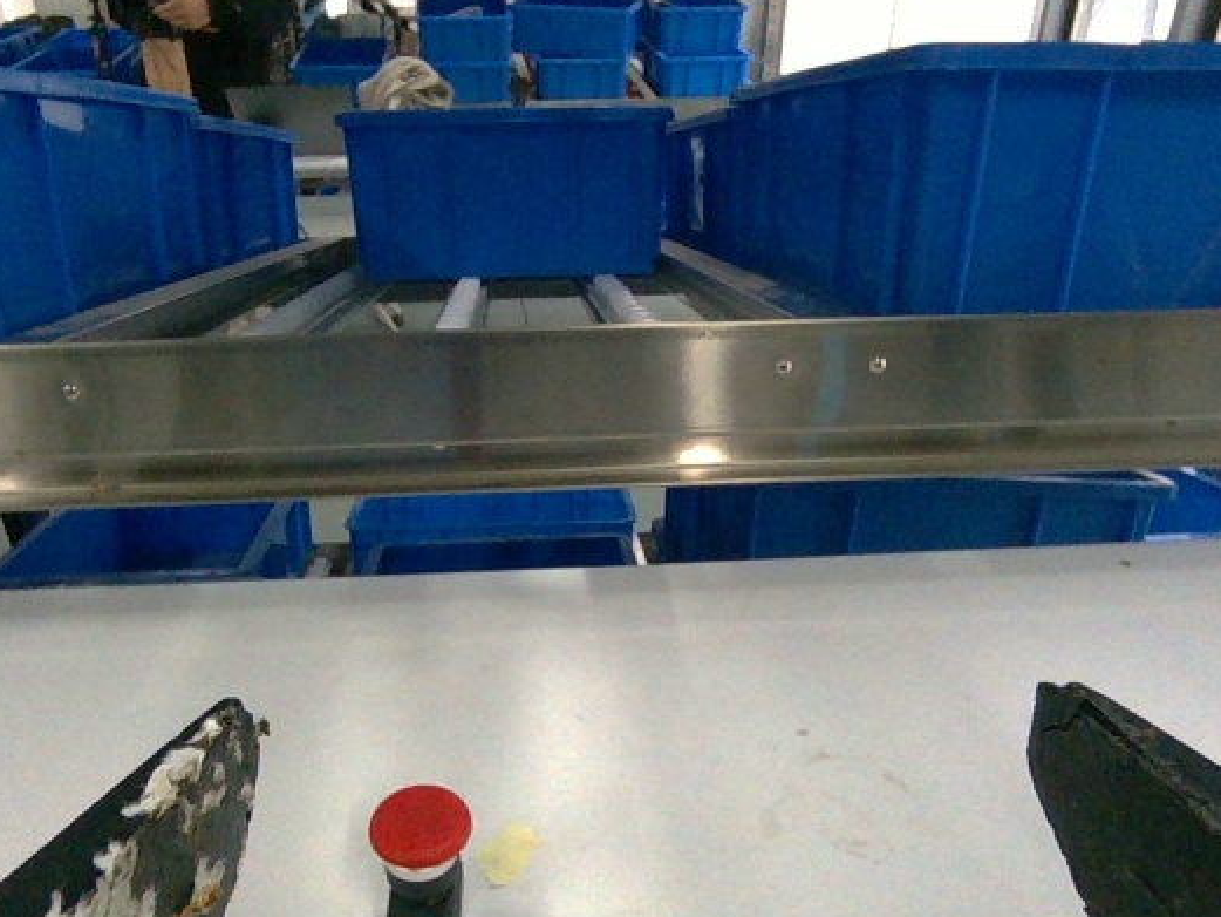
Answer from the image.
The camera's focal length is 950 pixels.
Prompt: For a 60 mm opening, is the red button narrow enough?
Response: yes

